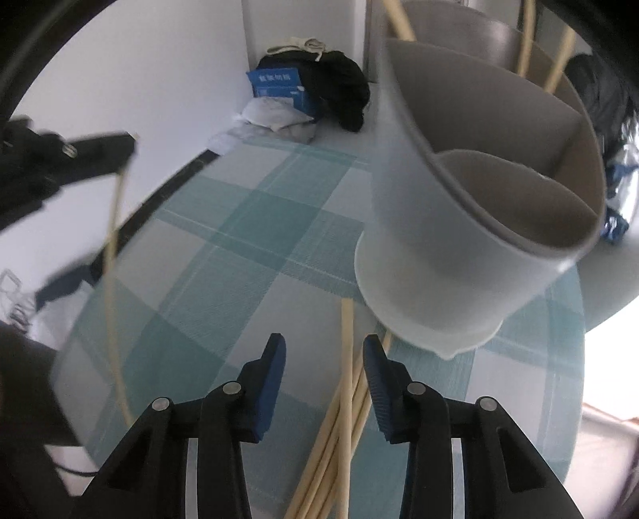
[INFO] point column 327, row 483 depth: 9.5 cm.
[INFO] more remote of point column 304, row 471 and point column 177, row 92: Point column 177, row 92.
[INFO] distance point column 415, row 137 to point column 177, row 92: 107.5 cm.
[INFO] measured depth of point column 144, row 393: 11.6 cm.
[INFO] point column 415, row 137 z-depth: 5.3 cm.
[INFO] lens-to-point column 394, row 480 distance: 9.6 cm.
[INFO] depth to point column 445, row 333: 10.6 cm.
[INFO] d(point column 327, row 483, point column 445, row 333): 9.9 cm.
